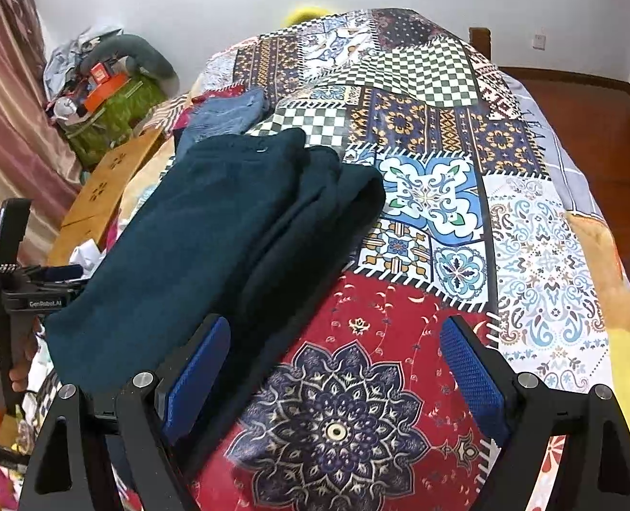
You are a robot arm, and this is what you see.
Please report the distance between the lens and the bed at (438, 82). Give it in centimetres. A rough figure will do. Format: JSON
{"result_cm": 40}
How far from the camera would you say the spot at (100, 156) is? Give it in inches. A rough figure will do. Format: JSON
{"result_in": 56}
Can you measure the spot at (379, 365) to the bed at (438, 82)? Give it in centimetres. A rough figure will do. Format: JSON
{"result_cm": 44}
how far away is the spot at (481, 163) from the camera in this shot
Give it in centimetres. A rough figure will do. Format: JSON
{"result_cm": 32}
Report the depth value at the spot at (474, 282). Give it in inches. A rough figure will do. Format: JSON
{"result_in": 10}
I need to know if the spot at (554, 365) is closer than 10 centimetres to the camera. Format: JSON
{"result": false}
